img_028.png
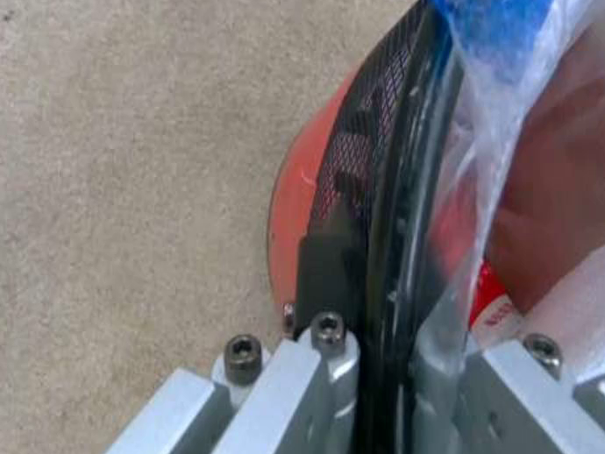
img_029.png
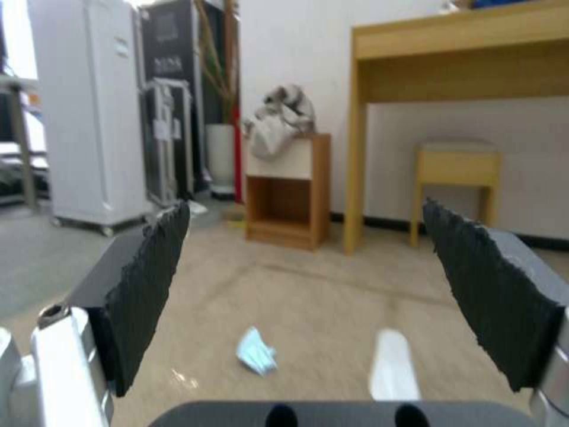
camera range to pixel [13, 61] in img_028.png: 14.5 inches.
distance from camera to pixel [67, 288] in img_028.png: 13.8 inches.
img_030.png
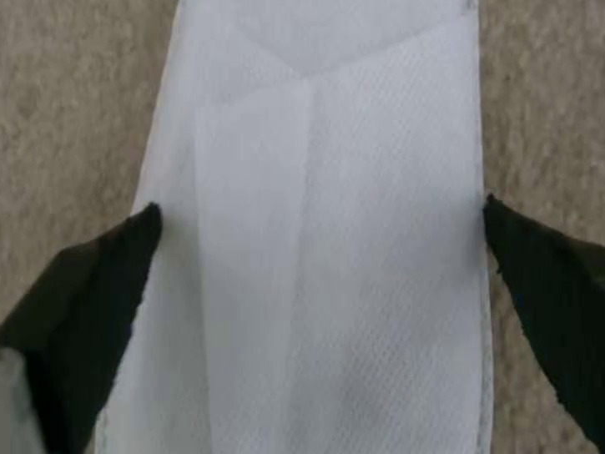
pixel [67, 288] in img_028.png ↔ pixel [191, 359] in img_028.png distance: 4.2 inches.
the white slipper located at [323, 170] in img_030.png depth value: 5.1 inches.
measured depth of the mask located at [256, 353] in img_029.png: 29.6 inches.
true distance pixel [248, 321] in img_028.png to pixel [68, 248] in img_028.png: 6.0 inches.
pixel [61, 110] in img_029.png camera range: 64.9 inches.
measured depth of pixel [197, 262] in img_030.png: 5.0 inches.
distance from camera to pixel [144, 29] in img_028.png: 15.6 inches.
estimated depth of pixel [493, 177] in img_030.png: 5.0 inches.
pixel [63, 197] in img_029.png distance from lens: 69.3 inches.
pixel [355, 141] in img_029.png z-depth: 52.4 inches.
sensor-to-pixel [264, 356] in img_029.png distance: 29.4 inches.
